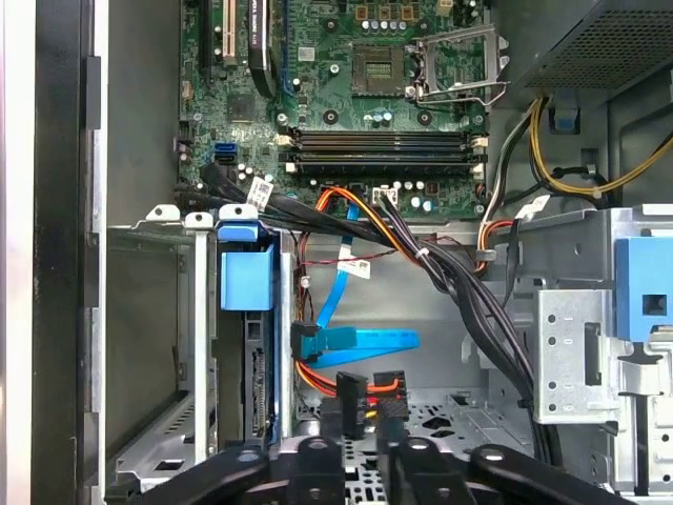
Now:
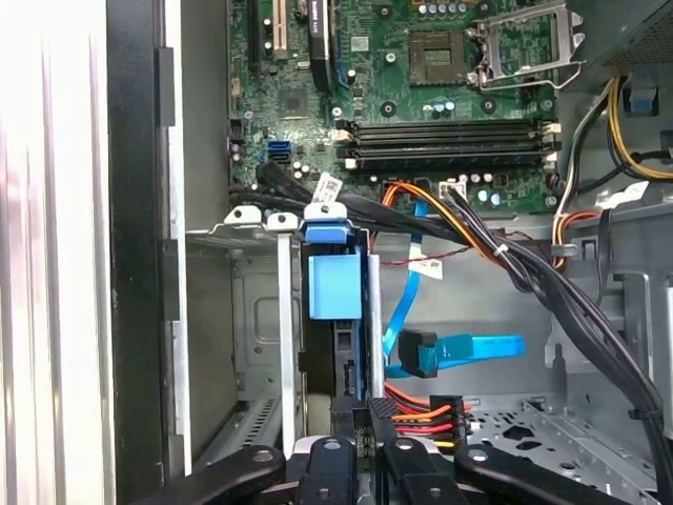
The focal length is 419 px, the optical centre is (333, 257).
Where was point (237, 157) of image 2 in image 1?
[184, 157]
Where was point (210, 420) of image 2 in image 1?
[144, 405]
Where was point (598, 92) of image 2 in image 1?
[525, 110]
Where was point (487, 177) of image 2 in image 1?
[419, 184]
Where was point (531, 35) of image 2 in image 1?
[466, 54]
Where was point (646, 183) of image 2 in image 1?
[548, 197]
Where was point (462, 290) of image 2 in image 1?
[396, 290]
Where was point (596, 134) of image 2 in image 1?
[523, 148]
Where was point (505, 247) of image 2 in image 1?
[426, 251]
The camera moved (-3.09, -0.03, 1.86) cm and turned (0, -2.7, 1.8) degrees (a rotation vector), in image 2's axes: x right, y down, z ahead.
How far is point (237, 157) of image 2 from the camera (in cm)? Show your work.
Match in image 1: (184, 157)
Lens distortion: small
Without the rotation = (184, 157) rotated by (0, 2.7, -1.8) degrees = (203, 163)
Parallax in x = 203 - 237 = -34 px
Pixels from centre = 203 - 333 = -130 px
Depth = (focal length * move right - pixels from centre * move ahead) / parallax = (419 * (-3.09) - (-130) * 1.86) / (-34) = (-1294.71 - (-241.8)) / (-34) = -1052.91 / (-34) = 31.0 cm
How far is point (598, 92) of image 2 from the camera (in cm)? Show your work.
Match in image 1: (525, 110)
Lens distortion: small
Without the rotation = (525, 110) rotated by (0, 2.7, -1.8) degrees = (545, 100)
Parallax in x = 545 - 598 = -53 px
Pixels from centre = 545 - 333 = 212 px
Depth = (focal length * move right - pixels from centre * move ahead) / parallax = (419 * (-3.09) - 212 * 1.86) / (-53) = (-1294.71 - 394.32) / (-53) = -1689.03 / (-53) = 31.9 cm
